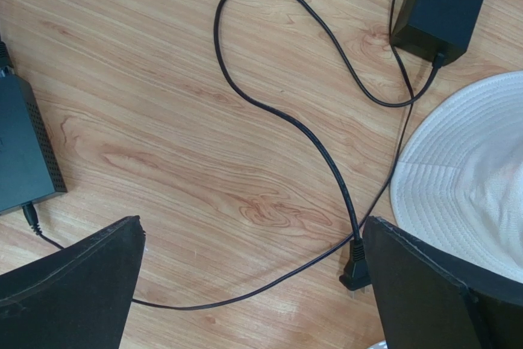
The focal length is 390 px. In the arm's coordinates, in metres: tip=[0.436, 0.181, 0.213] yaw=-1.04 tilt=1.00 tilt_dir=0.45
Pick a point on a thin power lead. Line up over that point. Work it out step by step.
Thin power lead: pixel (32, 215)
Where the gripper would land: (230, 226)
Offset right in the picture ≈ -0.158 m
Offset up in the picture ≈ 0.009 m
Picture right, in the arm's axes = (cos(yaw), sin(yaw)) = (cos(-1.04), sin(-1.04)) = (0.506, -0.862)
Picture up, in the arm's axes = (-sin(yaw), cos(yaw)) = (0.862, 0.506)
Move = offset right × picture right + offset up × picture up = -0.158 × (0.506, -0.862) + 0.009 × (0.862, 0.506) = (-0.072, 0.141) m
Target = tip + move = (0.436, 0.181) + (-0.072, 0.141) = (0.364, 0.322) m
Distance to move = √((-0.072)² + 0.141²) = 0.158 m
Lined up before moving (within 0.02 m)? 0.158 ≥ 0.02, so no
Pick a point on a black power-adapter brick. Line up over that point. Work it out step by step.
Black power-adapter brick: pixel (444, 8)
Where the gripper would land: (230, 226)
Offset right in the picture ≈ 0.177 m
Offset up in the picture ≈ 0.181 m
Picture right, in the arm's axes = (cos(yaw), sin(yaw)) = (cos(-1.04), sin(-1.04)) = (0.506, -0.862)
Picture up, in the arm's axes = (-sin(yaw), cos(yaw)) = (0.862, 0.506)
Move = offset right × picture right + offset up × picture up = 0.177 × (0.506, -0.862) + 0.181 × (0.862, 0.506) = (0.246, -0.061) m
Target = tip + move = (0.436, 0.181) + (0.246, -0.061) = (0.682, 0.120) m
Distance to move = √(0.246² + (-0.061)²) = 0.253 m
Lined up before moving (within 0.02 m)? 0.253 ≥ 0.02, so no
